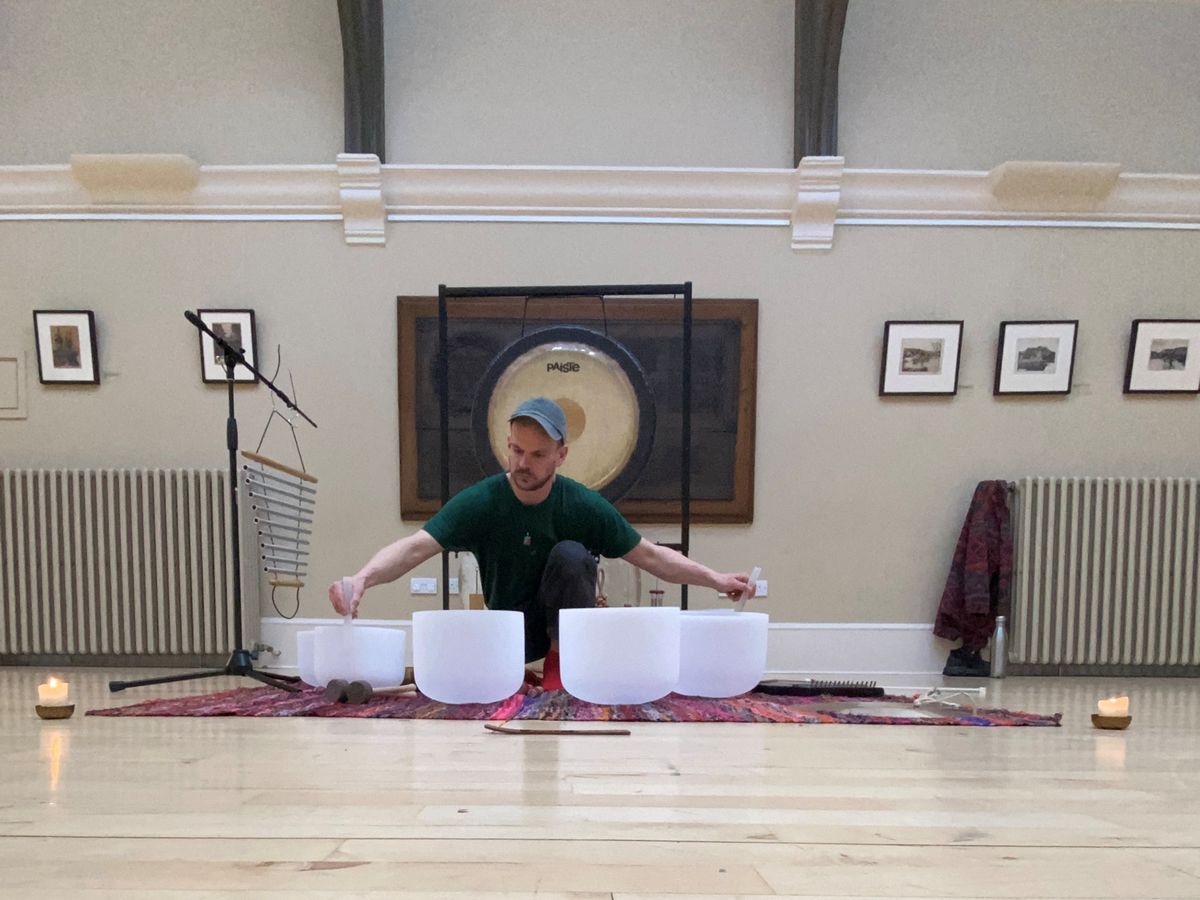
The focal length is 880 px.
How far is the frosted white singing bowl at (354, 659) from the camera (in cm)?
202.3
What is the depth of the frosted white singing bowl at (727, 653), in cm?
194.5
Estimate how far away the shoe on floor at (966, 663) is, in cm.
345.3
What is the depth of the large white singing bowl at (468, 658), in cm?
179.0
